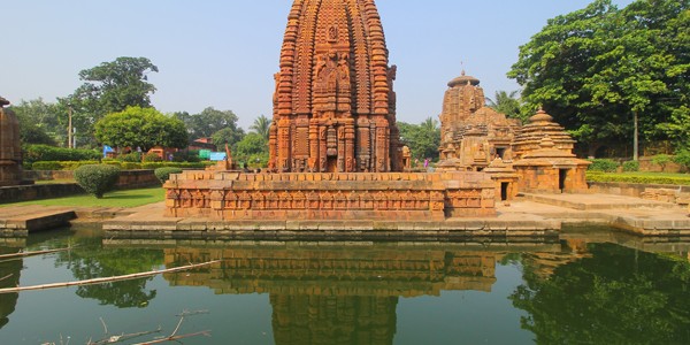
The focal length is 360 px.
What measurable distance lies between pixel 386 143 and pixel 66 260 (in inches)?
338

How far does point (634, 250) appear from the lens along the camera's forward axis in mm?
8023

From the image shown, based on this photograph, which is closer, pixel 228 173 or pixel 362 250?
pixel 362 250

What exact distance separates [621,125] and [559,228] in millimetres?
20132

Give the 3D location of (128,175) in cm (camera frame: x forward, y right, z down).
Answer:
(1877, -1117, 15)

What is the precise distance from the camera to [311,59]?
1155 cm

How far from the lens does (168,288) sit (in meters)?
5.90

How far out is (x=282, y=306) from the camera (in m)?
5.18

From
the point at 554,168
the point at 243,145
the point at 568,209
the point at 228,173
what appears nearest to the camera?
the point at 228,173

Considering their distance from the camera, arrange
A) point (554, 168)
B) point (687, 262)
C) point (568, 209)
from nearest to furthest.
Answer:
point (687, 262) → point (568, 209) → point (554, 168)

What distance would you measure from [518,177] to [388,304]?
1251cm

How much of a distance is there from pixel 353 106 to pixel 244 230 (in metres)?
5.22

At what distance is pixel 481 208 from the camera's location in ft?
32.3

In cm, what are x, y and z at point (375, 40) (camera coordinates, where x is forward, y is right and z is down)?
(1177, 98, -425)

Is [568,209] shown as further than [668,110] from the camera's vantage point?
No

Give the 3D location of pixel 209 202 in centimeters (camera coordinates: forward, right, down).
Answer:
(979, -363, 82)

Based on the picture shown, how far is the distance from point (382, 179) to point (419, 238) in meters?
1.75

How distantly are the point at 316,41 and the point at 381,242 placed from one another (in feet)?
22.1

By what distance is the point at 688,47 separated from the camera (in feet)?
74.7

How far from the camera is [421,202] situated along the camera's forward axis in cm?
937

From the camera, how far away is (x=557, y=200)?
42.2 feet

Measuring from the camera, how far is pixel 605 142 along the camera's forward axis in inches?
1019

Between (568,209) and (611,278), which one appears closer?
(611,278)
